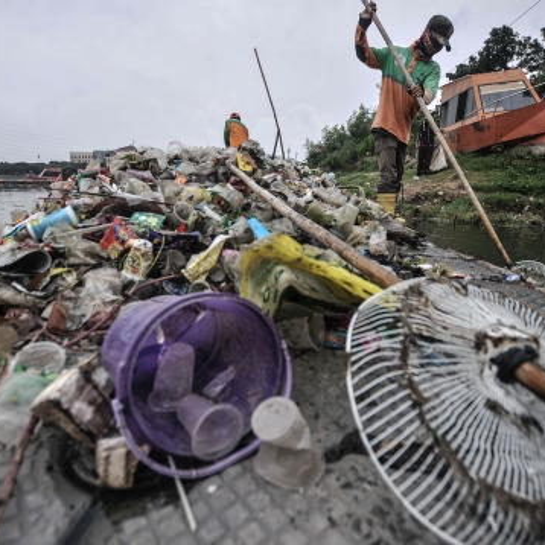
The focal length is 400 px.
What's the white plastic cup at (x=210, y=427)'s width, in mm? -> 74 mm
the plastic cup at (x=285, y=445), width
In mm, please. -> 76 mm
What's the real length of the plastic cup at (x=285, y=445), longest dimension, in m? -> 0.117 m
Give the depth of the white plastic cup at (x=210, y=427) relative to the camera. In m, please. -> 0.498 m
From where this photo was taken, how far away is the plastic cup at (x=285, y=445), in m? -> 0.489 m
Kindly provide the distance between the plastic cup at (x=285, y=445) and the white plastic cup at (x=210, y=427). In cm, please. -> 9.6 cm
